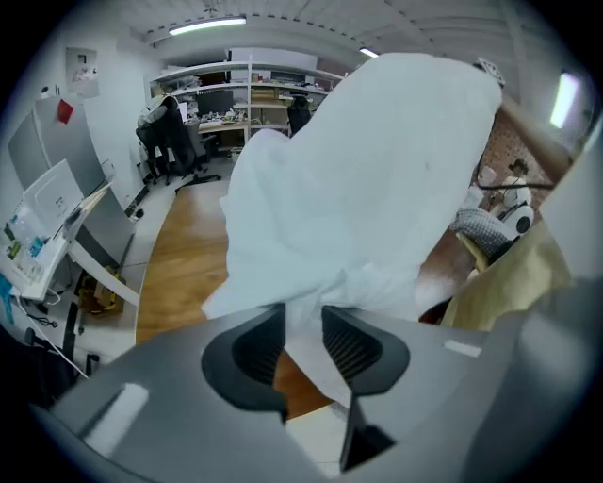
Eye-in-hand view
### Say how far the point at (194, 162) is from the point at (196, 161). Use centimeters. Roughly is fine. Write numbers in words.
Two centimetres

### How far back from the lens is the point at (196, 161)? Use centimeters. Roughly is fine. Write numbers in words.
One hundred eight centimetres

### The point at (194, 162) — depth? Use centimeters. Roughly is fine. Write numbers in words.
One hundred seven centimetres

